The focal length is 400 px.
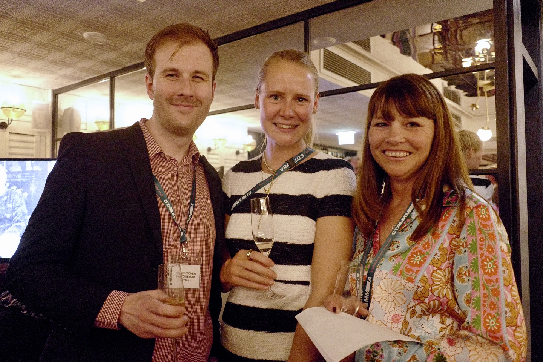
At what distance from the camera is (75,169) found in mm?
1374

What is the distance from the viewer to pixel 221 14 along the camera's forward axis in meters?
3.98

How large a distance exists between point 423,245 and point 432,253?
40 mm

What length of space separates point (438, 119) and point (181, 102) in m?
0.98

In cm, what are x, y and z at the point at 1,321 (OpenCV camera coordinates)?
(-142, 74, 212)

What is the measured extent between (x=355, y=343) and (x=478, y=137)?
205cm

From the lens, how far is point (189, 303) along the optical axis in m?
1.54

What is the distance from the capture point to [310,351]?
1.39 meters

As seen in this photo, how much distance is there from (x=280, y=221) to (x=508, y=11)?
2.12 m

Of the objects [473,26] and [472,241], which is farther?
[473,26]

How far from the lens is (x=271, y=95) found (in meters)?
1.64

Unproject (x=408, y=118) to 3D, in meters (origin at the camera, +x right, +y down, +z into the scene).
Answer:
(0.49, -0.22, 1.43)

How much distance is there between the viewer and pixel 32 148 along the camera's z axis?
22.6ft

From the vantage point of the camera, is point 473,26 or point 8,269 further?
point 473,26

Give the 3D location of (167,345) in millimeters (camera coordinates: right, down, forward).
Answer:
(-374, 590, 1438)

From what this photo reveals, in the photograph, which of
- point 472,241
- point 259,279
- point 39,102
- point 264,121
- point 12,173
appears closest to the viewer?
point 472,241

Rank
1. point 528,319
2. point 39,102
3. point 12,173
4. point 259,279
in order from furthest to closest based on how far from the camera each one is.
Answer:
point 39,102 > point 12,173 > point 528,319 > point 259,279

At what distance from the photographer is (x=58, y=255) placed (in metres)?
1.29

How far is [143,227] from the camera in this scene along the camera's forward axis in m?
1.41

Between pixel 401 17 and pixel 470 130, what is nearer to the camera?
pixel 470 130

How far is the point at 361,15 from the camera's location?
3643 millimetres

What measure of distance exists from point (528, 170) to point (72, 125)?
6640mm

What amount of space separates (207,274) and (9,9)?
3.93 metres
